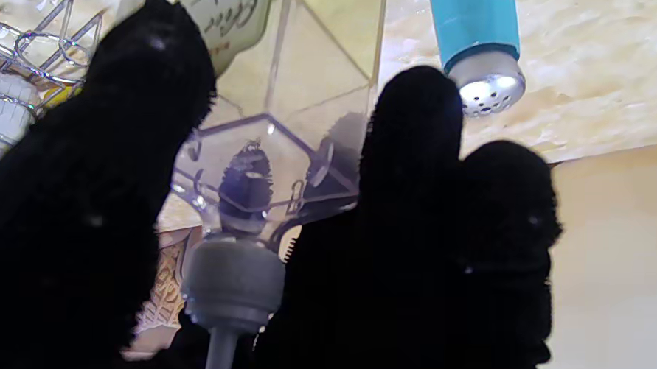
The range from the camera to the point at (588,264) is 48.6 centimeters.
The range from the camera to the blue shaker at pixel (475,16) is 22.1 centimeters.
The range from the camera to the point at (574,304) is 47.7 centimeters.
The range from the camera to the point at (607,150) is 48.5 centimeters.
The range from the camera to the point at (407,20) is 28.5 centimeters.
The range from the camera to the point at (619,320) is 45.2 centimeters.
